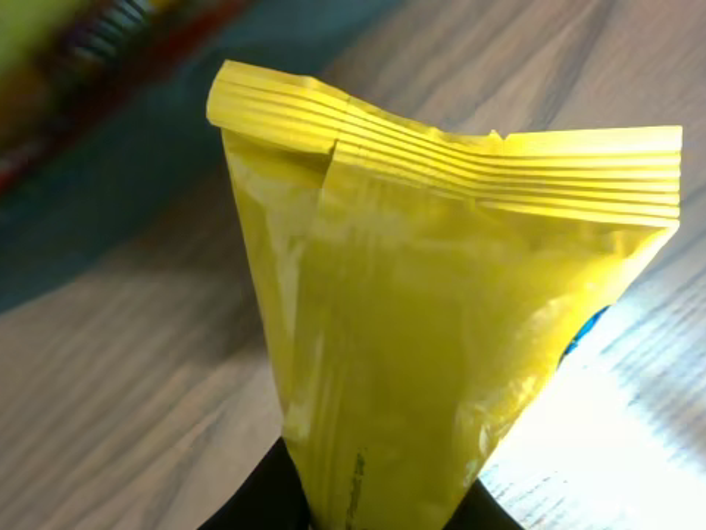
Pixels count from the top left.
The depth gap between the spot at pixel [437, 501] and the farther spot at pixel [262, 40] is 9.0 cm.
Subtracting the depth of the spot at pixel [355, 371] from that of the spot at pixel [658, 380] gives 11.2 cm.
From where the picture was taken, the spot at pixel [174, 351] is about 17.4 cm away.
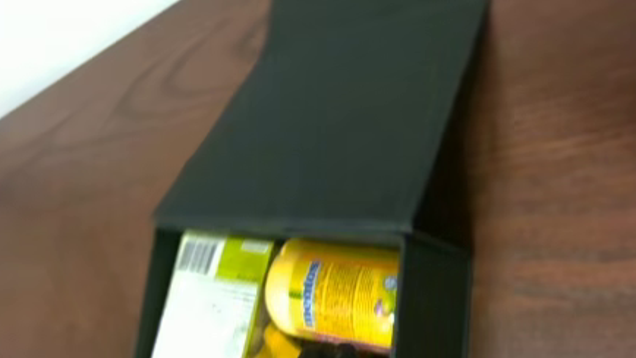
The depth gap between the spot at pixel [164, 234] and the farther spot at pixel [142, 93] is 21.9 cm.
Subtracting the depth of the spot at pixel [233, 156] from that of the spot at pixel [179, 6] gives 21.5 cm.
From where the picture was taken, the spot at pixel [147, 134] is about 51.4 cm away.
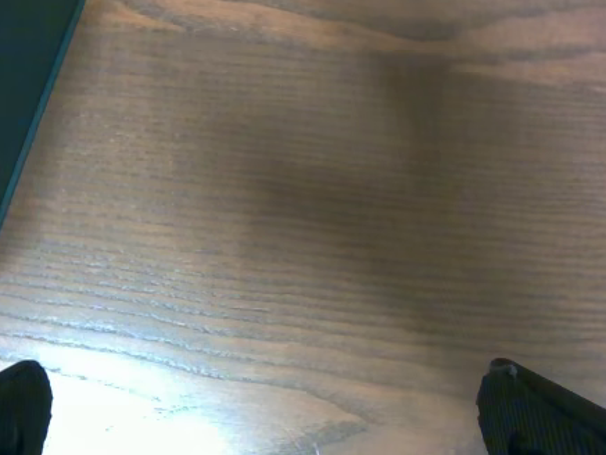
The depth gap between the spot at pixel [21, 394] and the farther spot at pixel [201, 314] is 12.8 cm.
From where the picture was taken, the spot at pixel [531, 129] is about 24.8 cm away.
